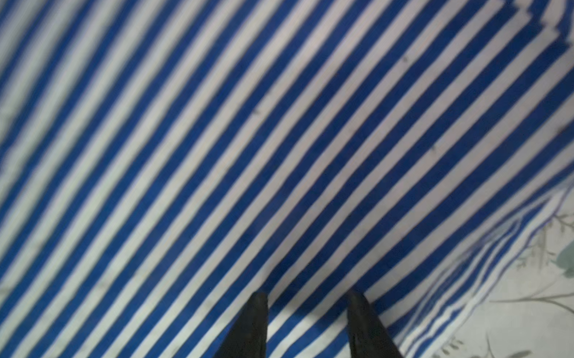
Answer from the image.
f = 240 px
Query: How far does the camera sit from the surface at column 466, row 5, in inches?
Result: Somewhere near 2.9in.
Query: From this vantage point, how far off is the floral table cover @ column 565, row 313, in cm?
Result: Roughly 10.5cm from the viewpoint.
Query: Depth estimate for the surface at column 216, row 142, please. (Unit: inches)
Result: Roughly 3.5in.
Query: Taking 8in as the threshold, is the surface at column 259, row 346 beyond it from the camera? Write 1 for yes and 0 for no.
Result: 0
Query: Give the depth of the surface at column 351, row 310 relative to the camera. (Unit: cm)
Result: Around 8.8cm.
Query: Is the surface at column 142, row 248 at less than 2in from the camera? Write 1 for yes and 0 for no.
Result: 0
